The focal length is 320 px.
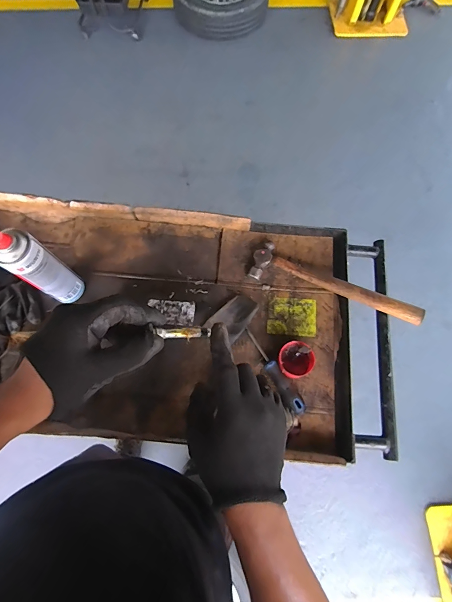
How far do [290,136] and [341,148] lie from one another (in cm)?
29.2

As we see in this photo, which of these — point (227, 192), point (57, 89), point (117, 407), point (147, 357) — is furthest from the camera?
point (57, 89)

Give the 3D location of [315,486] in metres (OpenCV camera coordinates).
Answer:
(0.353, 0.738, 1.253)

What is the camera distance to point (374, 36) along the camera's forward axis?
192.3 centimetres

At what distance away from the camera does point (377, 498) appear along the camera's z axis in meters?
1.23

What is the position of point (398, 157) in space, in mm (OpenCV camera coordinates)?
(944, -791, 1735)

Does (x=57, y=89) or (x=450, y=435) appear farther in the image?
(x=57, y=89)

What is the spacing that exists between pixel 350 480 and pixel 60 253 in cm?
131.4

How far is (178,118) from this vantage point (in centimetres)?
185.3

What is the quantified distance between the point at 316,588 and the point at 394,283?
143.5 cm

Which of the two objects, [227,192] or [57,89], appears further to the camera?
[57,89]

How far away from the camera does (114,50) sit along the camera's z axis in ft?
6.24

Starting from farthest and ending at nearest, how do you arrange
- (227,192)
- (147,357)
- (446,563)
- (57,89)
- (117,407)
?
(57,89) > (227,192) > (446,563) > (117,407) > (147,357)

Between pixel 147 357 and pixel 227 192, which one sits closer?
pixel 147 357

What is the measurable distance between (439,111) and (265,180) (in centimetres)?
112.5

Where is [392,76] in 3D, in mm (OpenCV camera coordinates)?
(992, -1344, 1886)

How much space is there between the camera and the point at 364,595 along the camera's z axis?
1157 mm

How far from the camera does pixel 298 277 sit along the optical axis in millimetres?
680

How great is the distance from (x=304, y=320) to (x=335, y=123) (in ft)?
5.35

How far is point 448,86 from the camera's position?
182.8 centimetres

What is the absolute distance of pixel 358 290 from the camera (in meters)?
0.61

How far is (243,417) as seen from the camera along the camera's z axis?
0.29 m

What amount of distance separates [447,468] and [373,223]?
1124 millimetres
